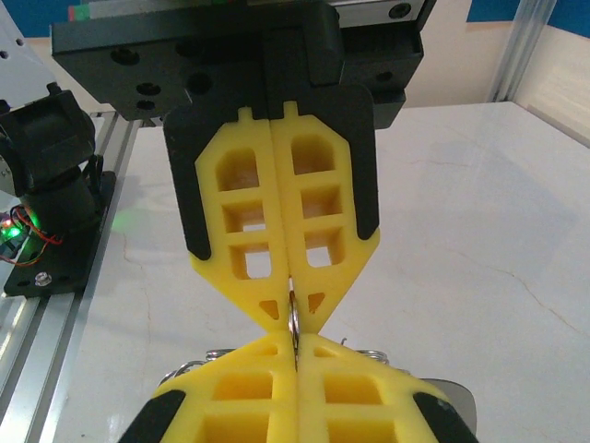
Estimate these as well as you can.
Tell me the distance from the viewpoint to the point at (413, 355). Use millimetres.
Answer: 294 mm
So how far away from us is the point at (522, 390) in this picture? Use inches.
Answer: 10.8 in
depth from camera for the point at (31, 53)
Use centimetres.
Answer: 30.0 cm
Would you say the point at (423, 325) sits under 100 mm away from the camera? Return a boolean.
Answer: False
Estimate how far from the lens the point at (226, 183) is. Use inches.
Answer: 3.8 in
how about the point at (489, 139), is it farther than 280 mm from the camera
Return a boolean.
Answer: True
